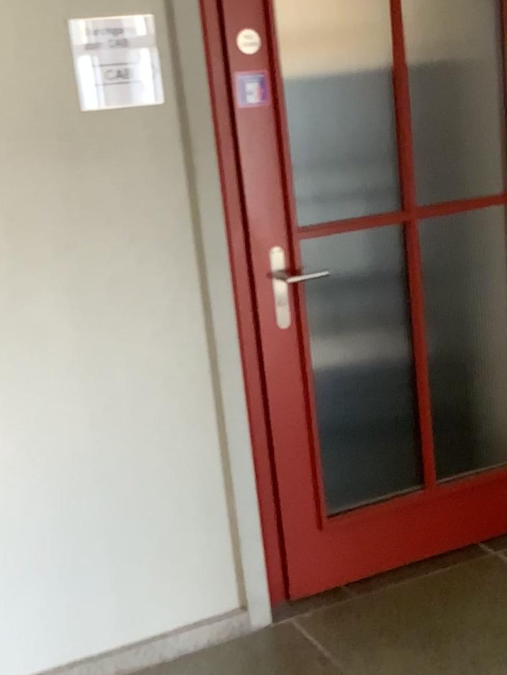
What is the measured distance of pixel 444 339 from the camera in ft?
12.6

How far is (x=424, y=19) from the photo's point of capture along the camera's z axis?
11.0 ft

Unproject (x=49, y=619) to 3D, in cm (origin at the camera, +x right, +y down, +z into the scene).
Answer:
(-55, 75, 292)

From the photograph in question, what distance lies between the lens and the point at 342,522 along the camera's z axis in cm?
331

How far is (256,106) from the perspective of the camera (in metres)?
2.95

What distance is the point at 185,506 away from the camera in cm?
302

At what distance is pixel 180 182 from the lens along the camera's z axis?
285 centimetres

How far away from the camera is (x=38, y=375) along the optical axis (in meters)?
2.80

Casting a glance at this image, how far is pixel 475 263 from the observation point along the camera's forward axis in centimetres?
379

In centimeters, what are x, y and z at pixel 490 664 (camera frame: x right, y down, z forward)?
(61, 85, 279)

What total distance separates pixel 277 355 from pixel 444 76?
1.15 m

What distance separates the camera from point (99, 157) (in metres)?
2.75

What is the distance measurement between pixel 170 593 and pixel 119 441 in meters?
0.48

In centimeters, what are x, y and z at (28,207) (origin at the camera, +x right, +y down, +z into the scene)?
(-55, -32, 271)
